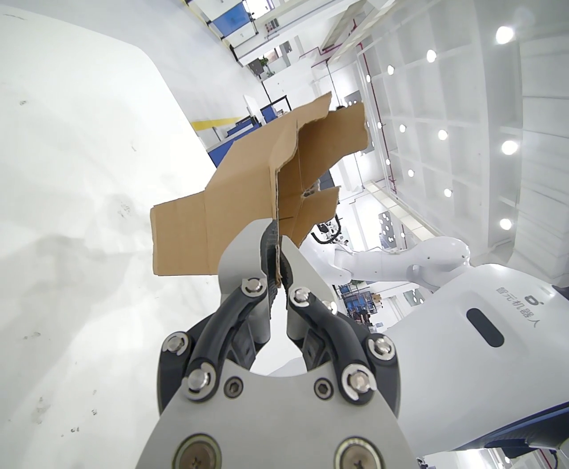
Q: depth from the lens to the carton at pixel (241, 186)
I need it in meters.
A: roughly 0.165 meters
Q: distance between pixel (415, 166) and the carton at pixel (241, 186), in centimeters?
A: roughly 719.3 centimeters
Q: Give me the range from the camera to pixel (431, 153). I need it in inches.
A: roughly 202.2 inches
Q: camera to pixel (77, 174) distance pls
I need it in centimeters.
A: roughly 25.7 centimeters
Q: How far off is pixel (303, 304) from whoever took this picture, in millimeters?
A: roughly 84 millimeters
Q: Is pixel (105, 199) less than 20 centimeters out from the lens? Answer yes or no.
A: no
